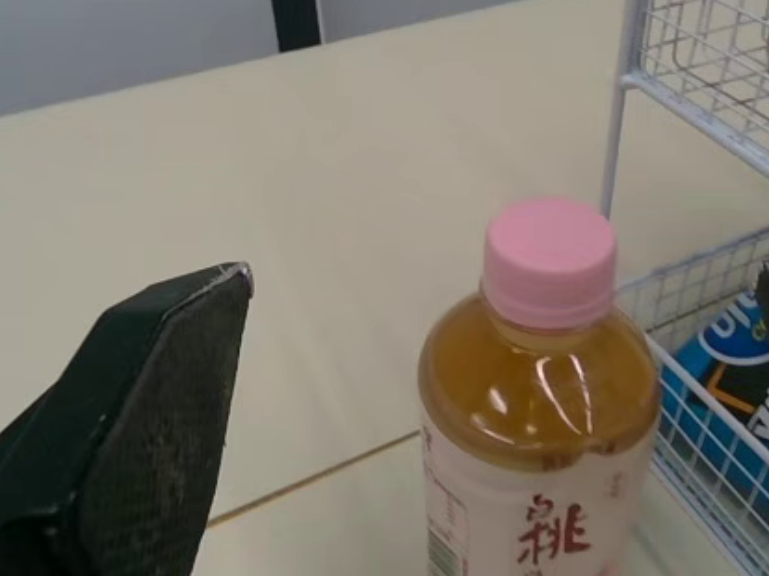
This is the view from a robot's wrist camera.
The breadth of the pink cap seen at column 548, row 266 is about 2.8cm.
